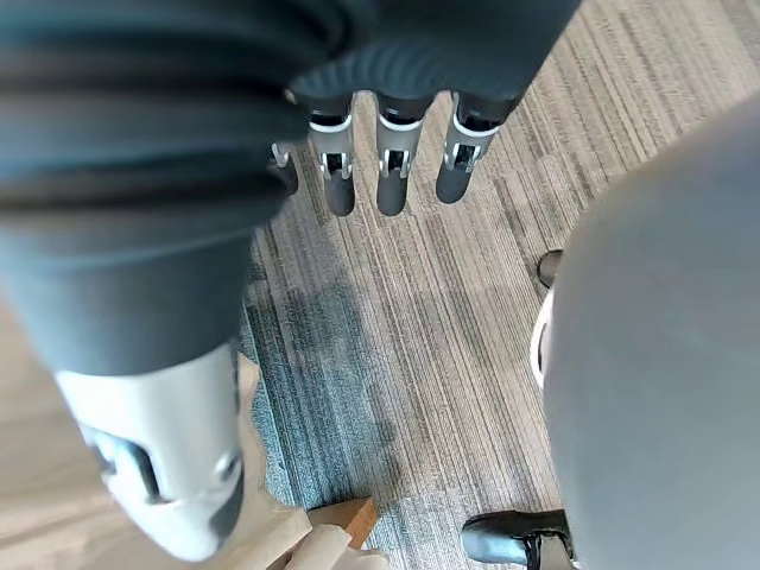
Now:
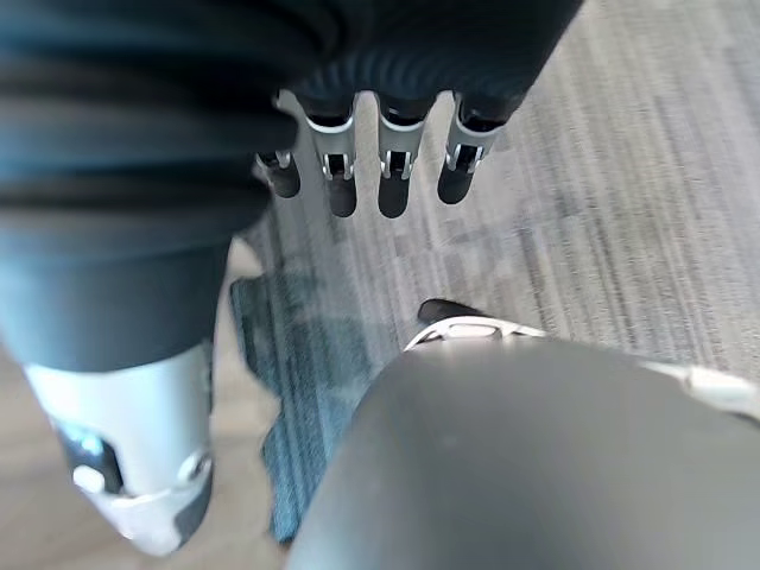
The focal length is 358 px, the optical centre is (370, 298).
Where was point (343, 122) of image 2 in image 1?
on the gripper
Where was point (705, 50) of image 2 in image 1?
out of view
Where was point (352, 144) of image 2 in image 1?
on the gripper
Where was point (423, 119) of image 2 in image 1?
on the gripper
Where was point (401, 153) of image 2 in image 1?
on the gripper
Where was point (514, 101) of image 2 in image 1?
on the gripper
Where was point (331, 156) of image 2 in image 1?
on the gripper
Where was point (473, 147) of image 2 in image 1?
on the gripper
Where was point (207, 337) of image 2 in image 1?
on the gripper
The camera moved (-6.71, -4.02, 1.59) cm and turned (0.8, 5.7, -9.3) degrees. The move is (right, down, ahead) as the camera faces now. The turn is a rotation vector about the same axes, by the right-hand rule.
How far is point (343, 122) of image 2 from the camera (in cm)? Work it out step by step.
Same point in image 1: it moves with the camera, so can't triangulate
Depth by eye: about 12.4 cm
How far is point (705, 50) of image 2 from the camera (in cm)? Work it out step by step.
Same point in image 1: out of view, so can't triangulate
Depth by eye: about 46.7 cm
